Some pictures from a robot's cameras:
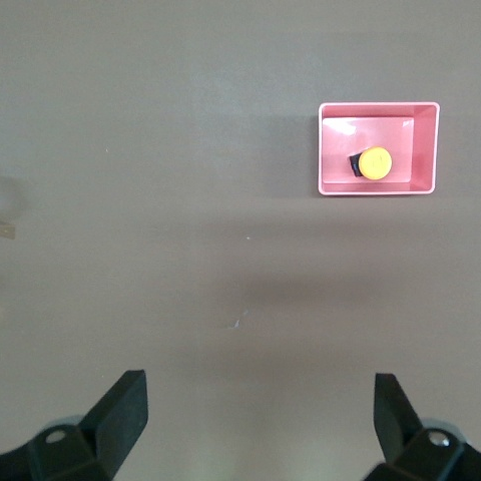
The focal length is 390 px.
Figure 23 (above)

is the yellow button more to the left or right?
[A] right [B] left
[A] right
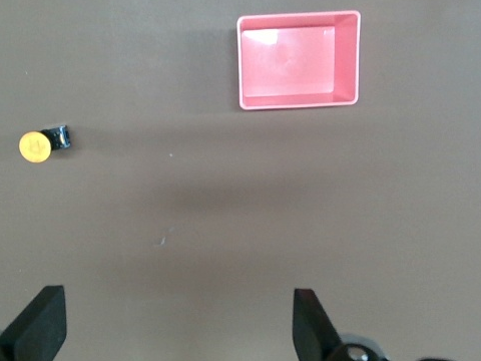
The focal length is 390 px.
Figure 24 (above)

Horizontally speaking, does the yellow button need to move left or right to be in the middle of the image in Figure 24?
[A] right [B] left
[A] right
